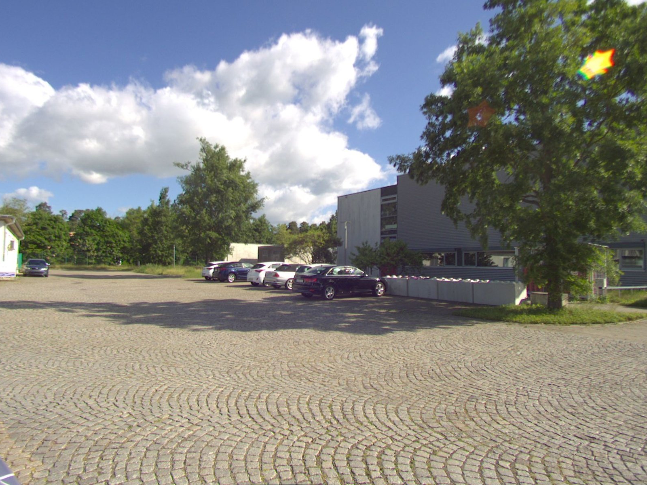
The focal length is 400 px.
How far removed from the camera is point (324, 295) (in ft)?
54.0

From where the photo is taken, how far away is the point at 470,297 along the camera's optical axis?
52.7 feet

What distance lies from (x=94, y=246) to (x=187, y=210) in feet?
157

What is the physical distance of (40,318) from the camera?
11.1 metres

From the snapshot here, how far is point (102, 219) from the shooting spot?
245 ft

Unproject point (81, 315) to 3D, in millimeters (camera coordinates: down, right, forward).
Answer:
(2194, -7454, 11891)

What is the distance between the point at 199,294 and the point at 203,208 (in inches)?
643

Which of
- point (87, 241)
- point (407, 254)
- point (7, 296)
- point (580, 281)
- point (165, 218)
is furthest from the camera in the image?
point (87, 241)

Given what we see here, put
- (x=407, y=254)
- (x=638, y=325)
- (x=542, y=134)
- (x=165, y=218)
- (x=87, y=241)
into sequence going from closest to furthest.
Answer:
(x=542, y=134) → (x=638, y=325) → (x=407, y=254) → (x=165, y=218) → (x=87, y=241)

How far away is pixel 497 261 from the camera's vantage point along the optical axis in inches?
1261

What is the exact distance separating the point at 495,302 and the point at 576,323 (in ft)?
14.3

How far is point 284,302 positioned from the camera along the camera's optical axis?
16773 mm

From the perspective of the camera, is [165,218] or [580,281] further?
[165,218]

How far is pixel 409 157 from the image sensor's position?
47.4 ft

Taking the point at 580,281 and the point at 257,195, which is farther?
the point at 257,195

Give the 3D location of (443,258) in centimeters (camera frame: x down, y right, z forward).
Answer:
(129, 1019, 3550)

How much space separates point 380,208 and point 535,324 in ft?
84.2

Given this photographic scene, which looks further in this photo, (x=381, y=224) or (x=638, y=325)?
(x=381, y=224)

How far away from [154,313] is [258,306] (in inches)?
154

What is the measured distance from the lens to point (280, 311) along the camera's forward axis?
13.6m

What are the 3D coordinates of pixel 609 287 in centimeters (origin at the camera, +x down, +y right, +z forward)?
(164, 1056, 1585)

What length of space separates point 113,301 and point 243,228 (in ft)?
62.4

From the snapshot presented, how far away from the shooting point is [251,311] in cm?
1397
